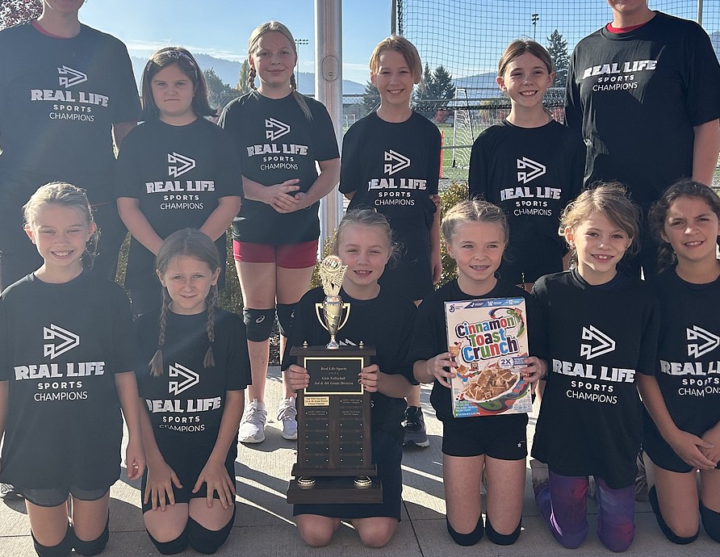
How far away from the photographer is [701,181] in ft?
9.89

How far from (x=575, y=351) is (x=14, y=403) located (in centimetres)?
209

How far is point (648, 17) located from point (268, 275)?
7.07 feet

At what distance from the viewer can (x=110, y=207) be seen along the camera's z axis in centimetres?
318

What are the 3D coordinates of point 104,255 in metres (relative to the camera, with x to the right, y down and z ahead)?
(-1.18, -0.11, 3.22)

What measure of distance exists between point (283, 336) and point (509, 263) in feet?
3.98

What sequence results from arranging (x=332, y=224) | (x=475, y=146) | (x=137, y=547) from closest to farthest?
(x=137, y=547) → (x=475, y=146) → (x=332, y=224)

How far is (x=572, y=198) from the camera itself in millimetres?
3151

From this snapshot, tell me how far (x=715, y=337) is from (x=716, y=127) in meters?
0.97

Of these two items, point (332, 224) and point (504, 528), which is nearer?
point (504, 528)

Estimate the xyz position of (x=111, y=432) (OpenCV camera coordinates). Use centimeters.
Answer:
(-93, 58, 265)

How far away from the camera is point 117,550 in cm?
262

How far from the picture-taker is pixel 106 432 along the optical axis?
8.63 feet

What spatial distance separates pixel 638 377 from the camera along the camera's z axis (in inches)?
107

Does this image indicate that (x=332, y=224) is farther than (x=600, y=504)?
Yes

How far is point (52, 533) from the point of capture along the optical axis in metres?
2.52

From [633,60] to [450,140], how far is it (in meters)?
30.8

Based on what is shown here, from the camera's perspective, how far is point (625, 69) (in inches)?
119

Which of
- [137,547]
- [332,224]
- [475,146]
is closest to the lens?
[137,547]

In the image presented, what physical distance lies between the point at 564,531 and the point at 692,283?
1071 mm

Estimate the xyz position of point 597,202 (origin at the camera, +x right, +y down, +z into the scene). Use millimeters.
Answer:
(902, -290, 2631)

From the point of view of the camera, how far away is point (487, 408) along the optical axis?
2.64 meters

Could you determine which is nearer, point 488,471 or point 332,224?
point 488,471
